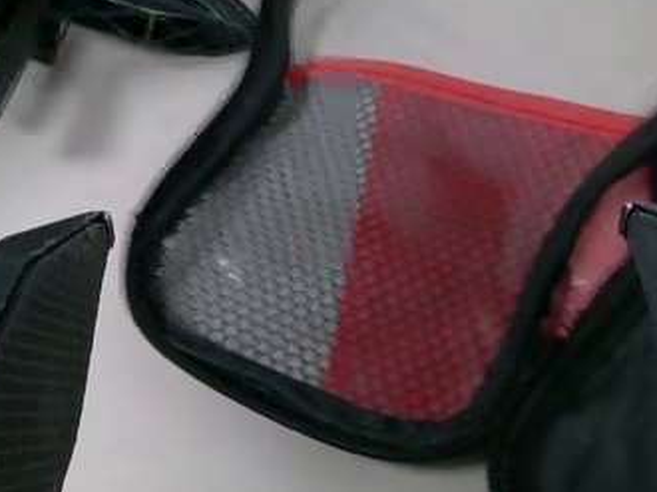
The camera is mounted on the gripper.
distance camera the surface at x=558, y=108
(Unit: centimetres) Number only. 25.3
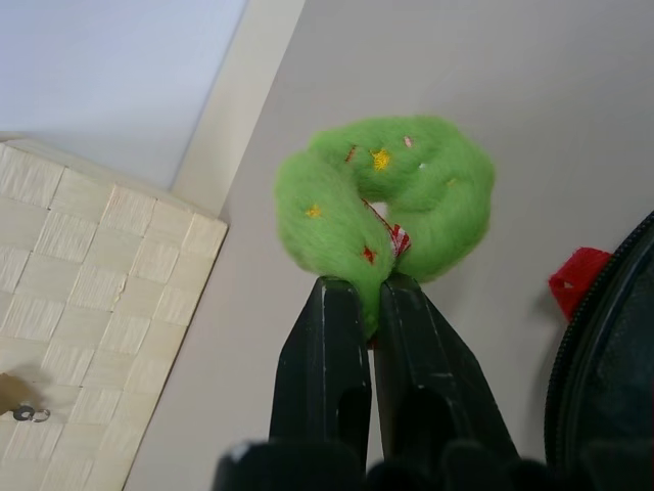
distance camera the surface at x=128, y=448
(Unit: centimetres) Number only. 36.7
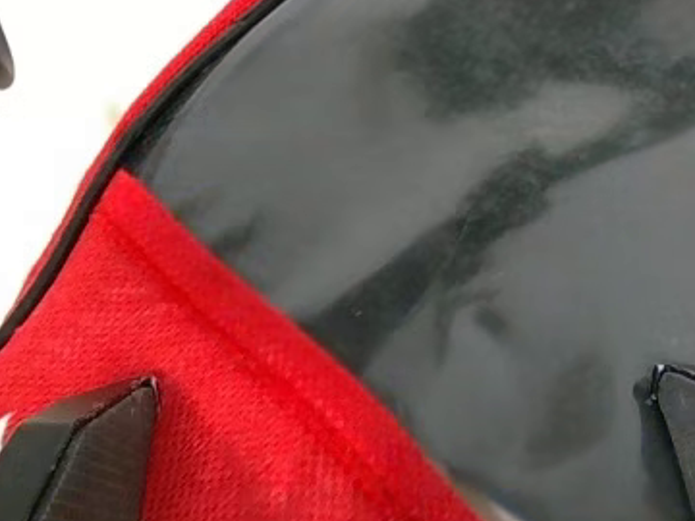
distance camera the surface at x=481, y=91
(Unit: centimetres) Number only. 12.4
